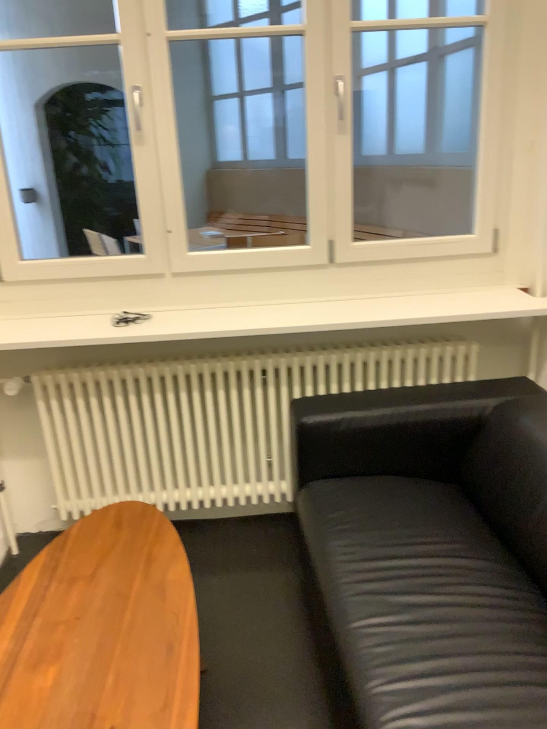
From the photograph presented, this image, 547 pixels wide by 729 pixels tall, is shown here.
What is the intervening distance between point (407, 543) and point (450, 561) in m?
0.12

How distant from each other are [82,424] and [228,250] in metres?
0.84

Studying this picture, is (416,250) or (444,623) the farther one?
(416,250)

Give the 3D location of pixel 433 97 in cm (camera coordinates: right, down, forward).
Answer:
(90, -146, 342)

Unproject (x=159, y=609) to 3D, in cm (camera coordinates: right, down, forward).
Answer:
(-27, 61, 148)

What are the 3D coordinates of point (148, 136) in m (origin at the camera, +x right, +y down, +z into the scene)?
(-0.43, -0.76, 2.11)

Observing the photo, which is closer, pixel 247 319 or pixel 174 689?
pixel 174 689

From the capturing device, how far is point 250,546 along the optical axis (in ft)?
7.75

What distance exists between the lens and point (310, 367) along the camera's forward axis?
2213 mm

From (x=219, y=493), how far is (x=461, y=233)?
1.74 metres

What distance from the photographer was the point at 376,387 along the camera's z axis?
7.25ft

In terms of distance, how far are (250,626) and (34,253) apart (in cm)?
154

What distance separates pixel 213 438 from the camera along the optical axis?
2.30 m

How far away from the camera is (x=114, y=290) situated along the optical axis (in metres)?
2.30

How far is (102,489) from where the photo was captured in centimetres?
231

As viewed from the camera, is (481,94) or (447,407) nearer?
(447,407)

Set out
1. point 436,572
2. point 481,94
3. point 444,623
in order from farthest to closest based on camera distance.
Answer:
point 481,94
point 436,572
point 444,623

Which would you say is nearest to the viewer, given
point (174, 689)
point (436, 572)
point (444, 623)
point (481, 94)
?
point (174, 689)

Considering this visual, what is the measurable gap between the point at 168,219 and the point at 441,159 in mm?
1802

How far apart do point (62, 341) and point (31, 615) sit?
0.89m

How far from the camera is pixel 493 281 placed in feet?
7.67

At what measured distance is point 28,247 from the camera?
2.29m

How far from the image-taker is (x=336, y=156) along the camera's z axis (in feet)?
7.08
